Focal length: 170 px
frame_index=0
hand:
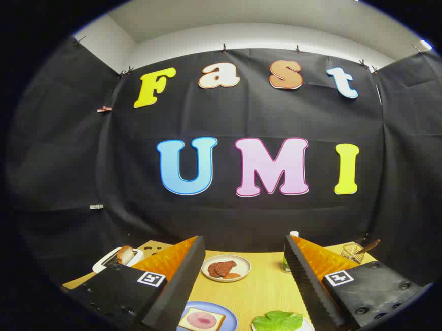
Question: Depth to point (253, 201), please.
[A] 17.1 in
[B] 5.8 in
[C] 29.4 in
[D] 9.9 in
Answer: C

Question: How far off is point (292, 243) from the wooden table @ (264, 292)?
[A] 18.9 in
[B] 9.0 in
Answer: A

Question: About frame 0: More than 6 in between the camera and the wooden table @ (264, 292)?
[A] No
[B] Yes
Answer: B

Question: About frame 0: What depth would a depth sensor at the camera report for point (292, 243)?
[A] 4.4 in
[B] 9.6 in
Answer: A

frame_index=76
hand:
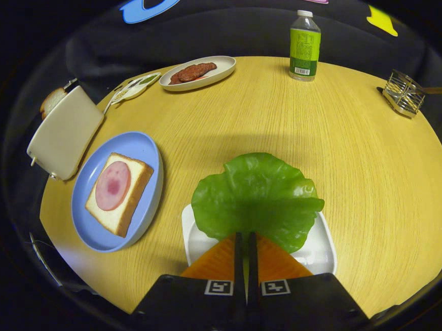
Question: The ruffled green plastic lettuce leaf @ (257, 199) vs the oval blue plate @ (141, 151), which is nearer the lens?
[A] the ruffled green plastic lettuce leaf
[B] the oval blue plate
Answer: A

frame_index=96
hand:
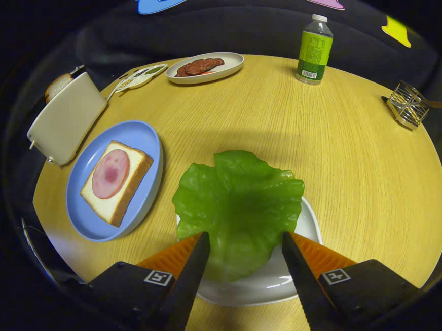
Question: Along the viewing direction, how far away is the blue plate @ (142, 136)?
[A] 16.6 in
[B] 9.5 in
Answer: B

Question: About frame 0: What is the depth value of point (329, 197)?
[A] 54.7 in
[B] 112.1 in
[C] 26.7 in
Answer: C

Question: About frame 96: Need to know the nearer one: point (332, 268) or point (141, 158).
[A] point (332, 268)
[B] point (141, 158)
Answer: A

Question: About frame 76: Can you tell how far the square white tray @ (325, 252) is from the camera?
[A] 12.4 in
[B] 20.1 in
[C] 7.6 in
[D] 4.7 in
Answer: D

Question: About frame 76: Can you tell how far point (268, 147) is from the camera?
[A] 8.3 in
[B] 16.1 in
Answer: A

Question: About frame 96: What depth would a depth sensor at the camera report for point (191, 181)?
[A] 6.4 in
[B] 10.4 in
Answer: A

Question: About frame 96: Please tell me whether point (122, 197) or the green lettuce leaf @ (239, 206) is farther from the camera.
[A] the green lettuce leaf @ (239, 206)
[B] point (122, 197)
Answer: B

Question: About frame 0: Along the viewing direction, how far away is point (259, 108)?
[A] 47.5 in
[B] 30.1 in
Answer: B

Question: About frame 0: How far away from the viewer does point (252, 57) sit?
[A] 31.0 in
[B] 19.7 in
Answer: A

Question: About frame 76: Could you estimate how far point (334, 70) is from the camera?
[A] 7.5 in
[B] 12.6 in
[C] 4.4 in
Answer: B

